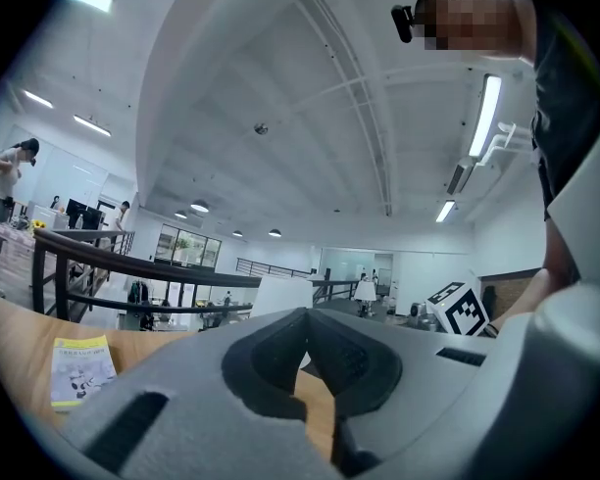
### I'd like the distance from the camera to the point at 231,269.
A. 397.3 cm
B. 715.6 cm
B

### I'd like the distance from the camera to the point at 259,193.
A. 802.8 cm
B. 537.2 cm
B

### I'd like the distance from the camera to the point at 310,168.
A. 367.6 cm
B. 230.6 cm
A

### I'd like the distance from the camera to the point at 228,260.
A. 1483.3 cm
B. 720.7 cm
B

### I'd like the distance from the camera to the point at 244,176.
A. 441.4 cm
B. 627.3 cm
A

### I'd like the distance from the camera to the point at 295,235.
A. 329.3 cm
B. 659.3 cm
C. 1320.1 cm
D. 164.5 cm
B

